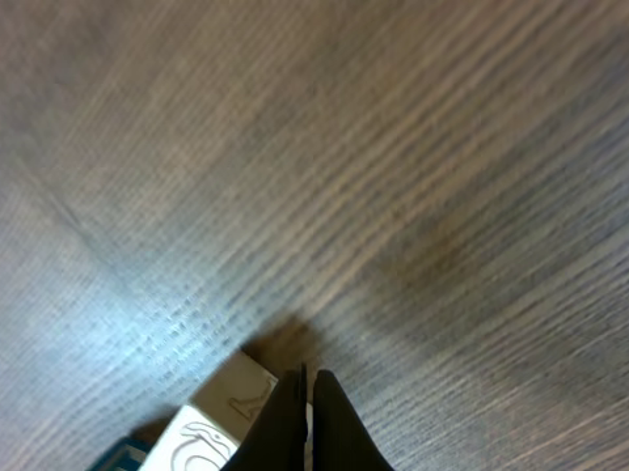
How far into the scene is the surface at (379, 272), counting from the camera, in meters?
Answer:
0.11 meters
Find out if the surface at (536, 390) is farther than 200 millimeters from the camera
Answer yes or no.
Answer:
No
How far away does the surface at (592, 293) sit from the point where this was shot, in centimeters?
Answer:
10 centimeters
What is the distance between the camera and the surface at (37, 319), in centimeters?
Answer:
15 centimeters
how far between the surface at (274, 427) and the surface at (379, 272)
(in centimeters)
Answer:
6 centimeters
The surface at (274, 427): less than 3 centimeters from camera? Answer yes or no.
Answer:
No
